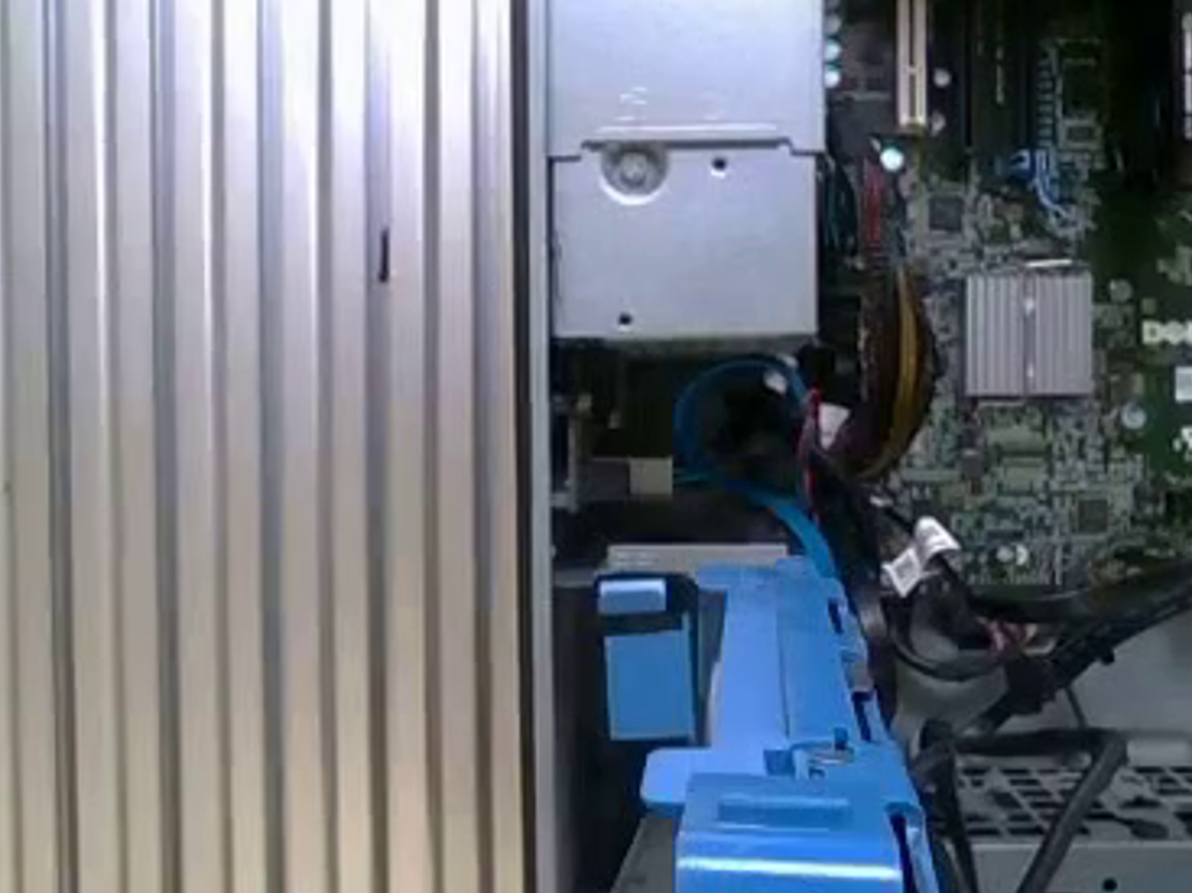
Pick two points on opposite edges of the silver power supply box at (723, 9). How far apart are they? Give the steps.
Real span ≈ 6.5 cm
Endpoints: (544, 9), (820, 9)
Apparent span = 820 - 544 = 276 px
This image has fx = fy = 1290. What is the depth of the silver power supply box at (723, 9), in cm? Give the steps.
Depth = focal length × real span / apparent span = 1290 × 6.5 / 276 = 30.4 cm
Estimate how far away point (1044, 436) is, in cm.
44.7
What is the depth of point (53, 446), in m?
0.472
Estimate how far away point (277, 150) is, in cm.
46.9
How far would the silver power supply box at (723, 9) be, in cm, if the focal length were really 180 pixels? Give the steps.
Depth = focal length × real span / apparent span = 180 × 6.5 / 276 = 4.2 cm
